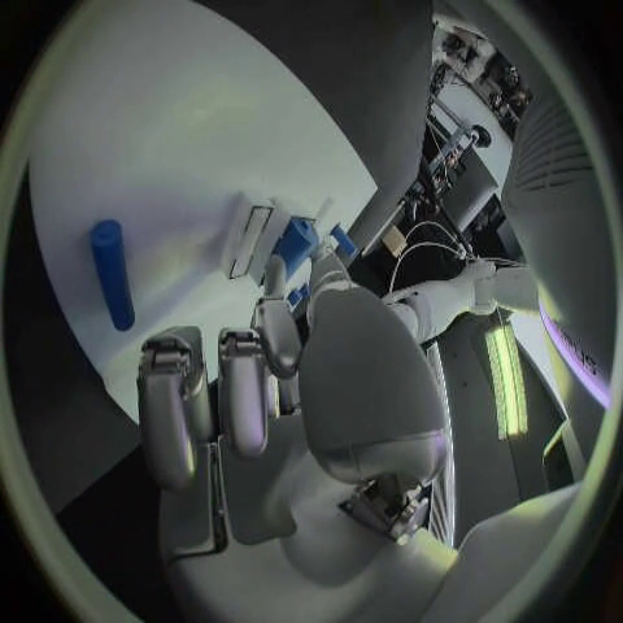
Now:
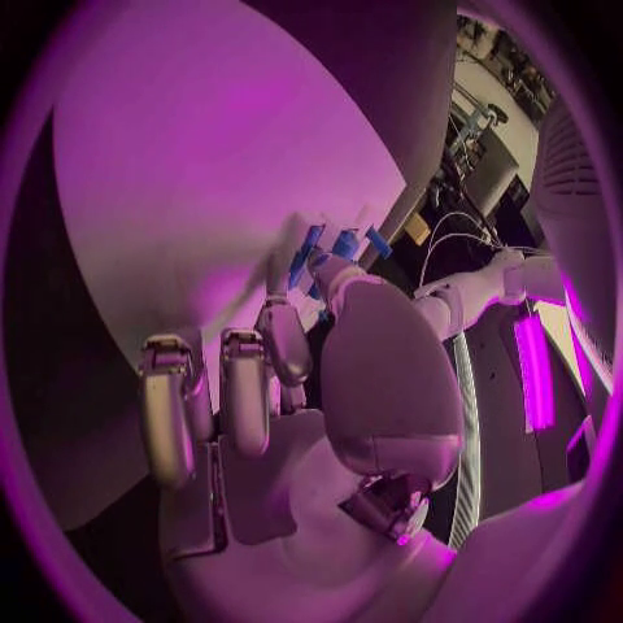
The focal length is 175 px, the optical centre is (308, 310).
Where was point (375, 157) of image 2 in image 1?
[336, 150]
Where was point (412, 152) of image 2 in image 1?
[382, 154]
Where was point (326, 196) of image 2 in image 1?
[278, 183]
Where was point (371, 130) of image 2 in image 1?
[329, 120]
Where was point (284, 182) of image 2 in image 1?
[227, 162]
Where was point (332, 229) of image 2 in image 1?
[284, 215]
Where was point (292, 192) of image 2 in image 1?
[236, 173]
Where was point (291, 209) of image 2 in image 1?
[236, 191]
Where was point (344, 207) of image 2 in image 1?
[302, 198]
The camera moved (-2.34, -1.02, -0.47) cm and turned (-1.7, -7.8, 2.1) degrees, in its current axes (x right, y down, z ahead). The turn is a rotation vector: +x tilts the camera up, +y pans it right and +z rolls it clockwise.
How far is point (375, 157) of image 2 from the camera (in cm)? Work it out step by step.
Same point in image 1: (336, 150)
Lens distortion: too large to triangulate
Estimated depth ≈ 13.4 cm
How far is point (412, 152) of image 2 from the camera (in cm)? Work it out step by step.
Same point in image 1: (382, 154)
Lens distortion: too large to triangulate
Estimated depth ≈ 19.2 cm
